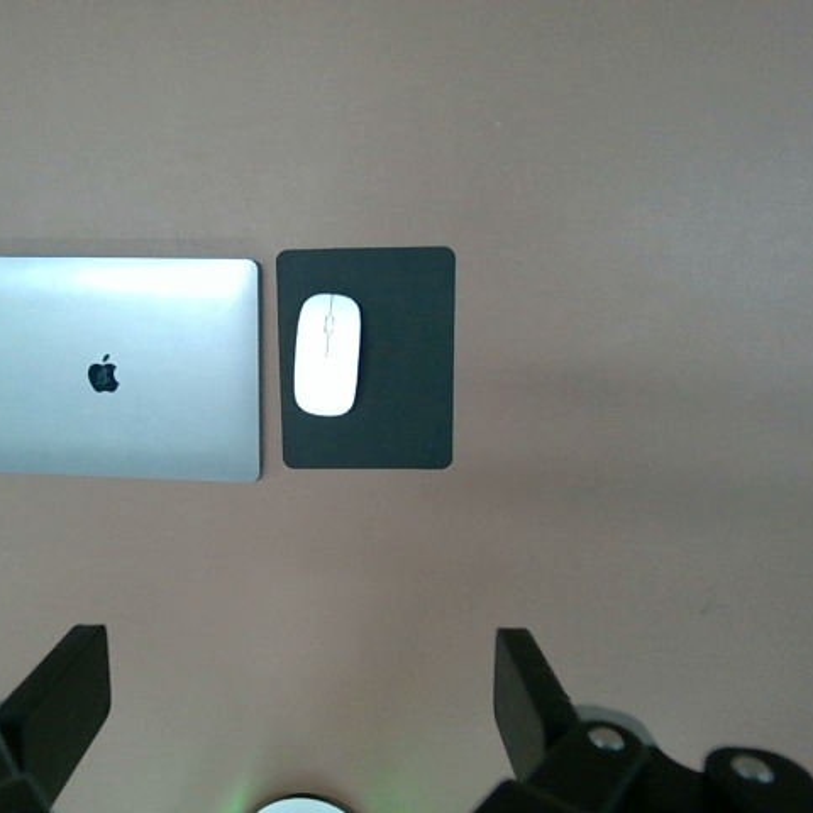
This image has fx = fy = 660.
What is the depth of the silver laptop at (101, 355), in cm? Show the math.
Actual size: about 20.9 cm
Edges: (100, 475), (102, 260)
Size in the image = sqrt((102 - 100)^2 + (475 - 260)^2) = 215 px
Distance = focal length * actual size / size in the image = 660 * 20.9 / 215 = 64.2 cm
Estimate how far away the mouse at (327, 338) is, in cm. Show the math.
Actual size: about 11.3 cm
Edges: (324, 416), (330, 294)
Size in the image = sqrt((330 - 324)^2 + (416 - 294)^2) = 122 px
Distance = focal length * actual size / size in the image = 660 * 11.3 / 122 = 61.1 cm
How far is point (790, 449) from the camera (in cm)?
61.4
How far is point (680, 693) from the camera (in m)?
0.669
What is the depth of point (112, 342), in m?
0.624
